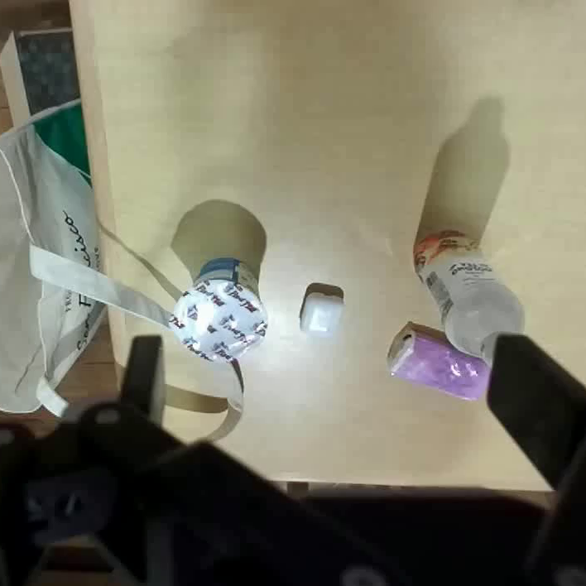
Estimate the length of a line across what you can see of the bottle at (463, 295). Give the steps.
True span: about 5.7 cm
Opposite edges: (440, 313), (494, 274)
Apparent span = sqrt((494 - 440)^2 + (313 - 274)^2) = 67 px
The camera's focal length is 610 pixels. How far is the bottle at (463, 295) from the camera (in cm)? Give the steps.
Distance from the camera = focal length * true span / apparent span = 610 * 5.7 / 67 = 51.9 cm
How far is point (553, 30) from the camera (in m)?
0.546
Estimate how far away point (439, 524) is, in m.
0.091
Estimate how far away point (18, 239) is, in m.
0.763
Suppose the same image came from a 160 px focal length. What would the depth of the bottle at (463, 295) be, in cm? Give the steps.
Distance from the camera = focal length * true span / apparent span = 160 * 5.7 / 67 = 13.6 cm
